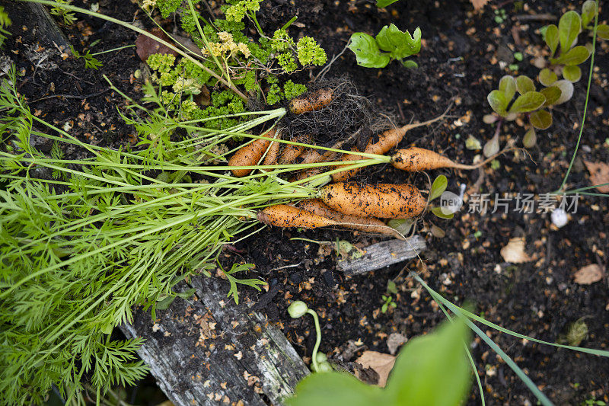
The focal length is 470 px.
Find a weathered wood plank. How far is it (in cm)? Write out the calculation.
Position in the image: (216, 350)
Edges: (123, 326), (301, 378)
Size in the image = sqrt((301 - 123)**2 + (378 - 326)**2) = 185 px
Real size ~ 12.8 cm
Depth = focal length * real size / size in the image = 470 * 12.8 / 185 = 32.5 cm
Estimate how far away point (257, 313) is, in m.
0.326
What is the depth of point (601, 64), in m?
0.400
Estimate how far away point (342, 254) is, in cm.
34.2
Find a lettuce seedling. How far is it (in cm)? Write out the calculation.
Position in the image: (386, 47)
Edges: (349, 49), (420, 43)
Size in the image = sqrt((420 - 349)**2 + (49 - 43)**2) = 71 px
Real size ~ 5.1 cm
Depth = focal length * real size / size in the image = 470 * 5.1 / 71 = 33.8 cm
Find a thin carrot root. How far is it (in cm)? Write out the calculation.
Position in the image: (432, 161)
Edges: (391, 161), (514, 148)
Size in the image = sqrt((514 - 391)**2 + (161 - 148)**2) = 124 px
Real size ~ 9.3 cm
Depth = focal length * real size / size in the image = 470 * 9.3 / 124 = 35.2 cm
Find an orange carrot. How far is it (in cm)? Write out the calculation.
Position in the image: (381, 146)
Edges: (332, 175), (449, 107)
Size in the image = sqrt((449 - 332)**2 + (175 - 107)**2) = 135 px
Real size ~ 10.0 cm
Depth = focal length * real size / size in the image = 470 * 10.0 / 135 = 34.8 cm
